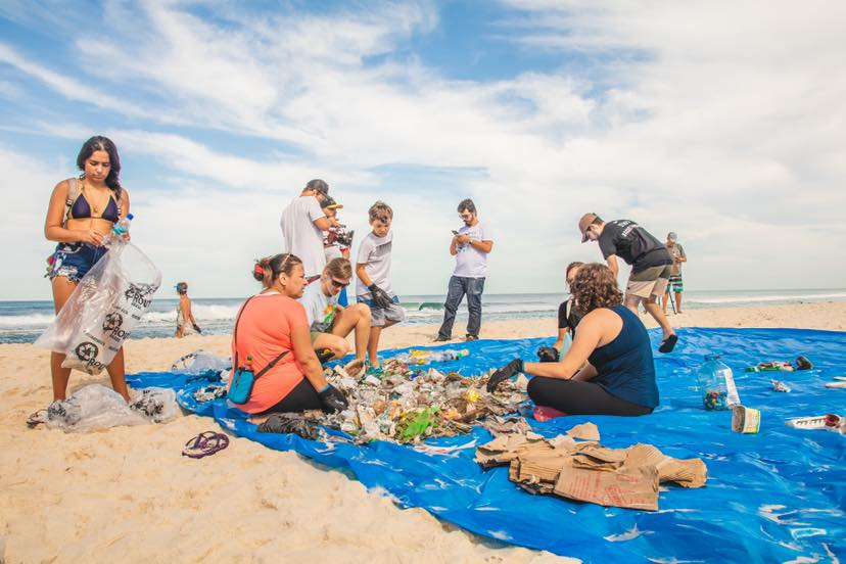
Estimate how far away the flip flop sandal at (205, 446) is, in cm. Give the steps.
Edges: (181, 452), (229, 438)
True size ≈ 32.3 cm
Size in pixels = √((229 - 181)² + (452 - 438)²) = 50 px
Focal length ≈ 510 px
Depth = focal length × true size / size in pixels = 510 × 32.3 / 50 = 329.5 cm
